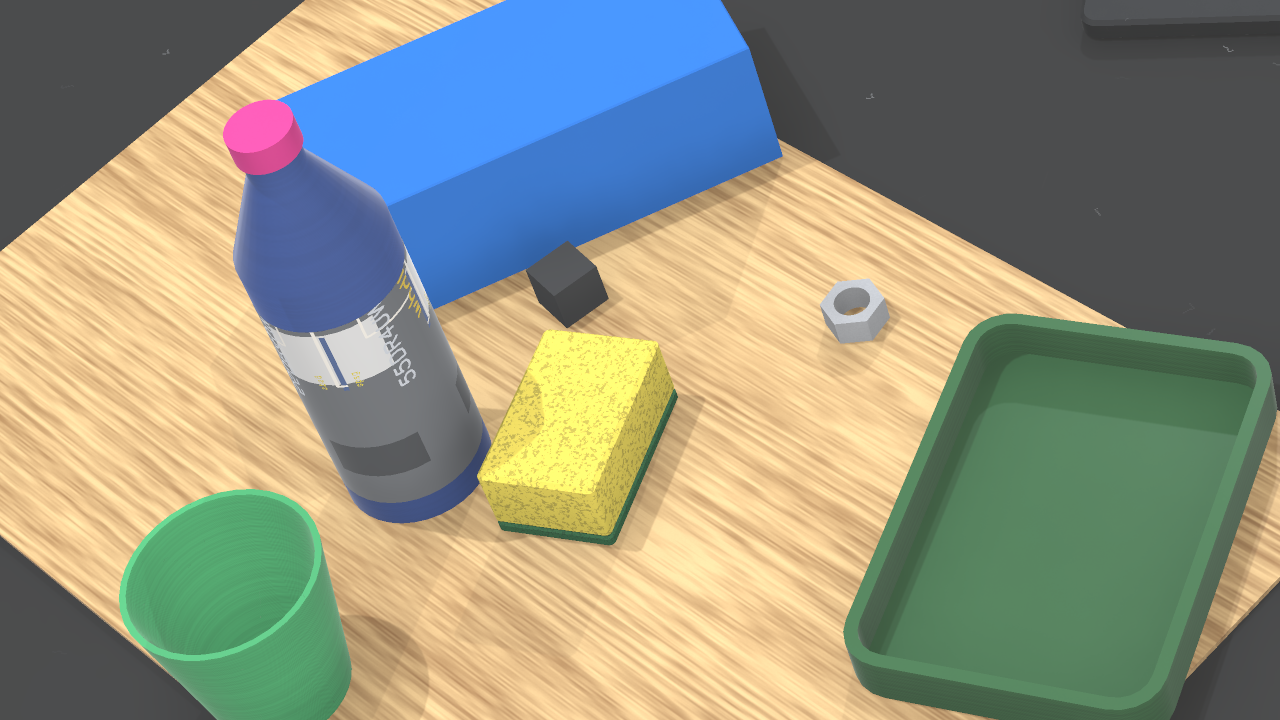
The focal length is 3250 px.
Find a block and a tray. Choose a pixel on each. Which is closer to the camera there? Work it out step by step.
Block: at (567, 284), depth: about 149.6 cm
Tray: at (1063, 523), depth: about 135.9 cm
Depths: 135.9 < 149.6
Answer: tray
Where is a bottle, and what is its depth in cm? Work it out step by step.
Location: (352, 324)
Edges: (274, 344), (416, 273)
Apparent span = sqrt((416 - 274)^2 + (344 - 273)^2) = 159 px
True span: about 6.7 cm
Distance = focal length * true span / apparent span = 3250 * 6.7 / 159 = 136.9 cm
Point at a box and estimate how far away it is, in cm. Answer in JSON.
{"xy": [541, 128], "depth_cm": 149.4}
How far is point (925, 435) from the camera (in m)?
1.384
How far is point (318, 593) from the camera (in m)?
1.344
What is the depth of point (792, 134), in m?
1.560
